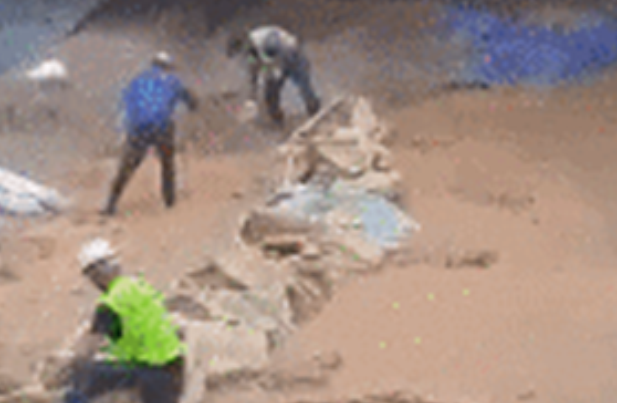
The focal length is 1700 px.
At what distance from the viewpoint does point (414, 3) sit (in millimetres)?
19492

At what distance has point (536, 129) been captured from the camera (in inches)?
637

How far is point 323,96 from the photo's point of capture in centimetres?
1733

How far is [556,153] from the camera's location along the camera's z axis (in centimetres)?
1545

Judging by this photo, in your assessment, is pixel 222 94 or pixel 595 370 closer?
pixel 595 370

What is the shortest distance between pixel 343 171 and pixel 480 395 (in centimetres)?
431

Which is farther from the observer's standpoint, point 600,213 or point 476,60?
point 476,60

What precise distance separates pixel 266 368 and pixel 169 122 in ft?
14.6

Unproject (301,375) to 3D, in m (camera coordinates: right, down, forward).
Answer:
(-0.04, 1.02, 10.01)

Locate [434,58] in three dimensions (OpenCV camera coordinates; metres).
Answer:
(1.35, -1.53, 18.16)

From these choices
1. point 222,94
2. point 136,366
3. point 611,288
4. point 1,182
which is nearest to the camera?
point 136,366

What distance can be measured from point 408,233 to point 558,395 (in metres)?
3.19

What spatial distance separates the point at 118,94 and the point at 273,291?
287 inches

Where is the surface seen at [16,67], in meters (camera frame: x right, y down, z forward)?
(-3.37, -1.54, 19.50)

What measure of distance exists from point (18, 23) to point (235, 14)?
3181 millimetres

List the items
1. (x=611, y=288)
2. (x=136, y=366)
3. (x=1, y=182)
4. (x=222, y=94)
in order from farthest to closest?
1. (x=222, y=94)
2. (x=1, y=182)
3. (x=611, y=288)
4. (x=136, y=366)

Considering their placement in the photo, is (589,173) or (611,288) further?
(589,173)

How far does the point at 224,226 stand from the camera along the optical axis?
13.9 metres

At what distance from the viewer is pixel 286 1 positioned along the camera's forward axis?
20022 millimetres

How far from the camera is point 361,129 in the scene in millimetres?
15255

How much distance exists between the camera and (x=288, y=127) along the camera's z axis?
16552mm

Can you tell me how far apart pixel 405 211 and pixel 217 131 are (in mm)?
3802

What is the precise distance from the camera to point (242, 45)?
54.3ft
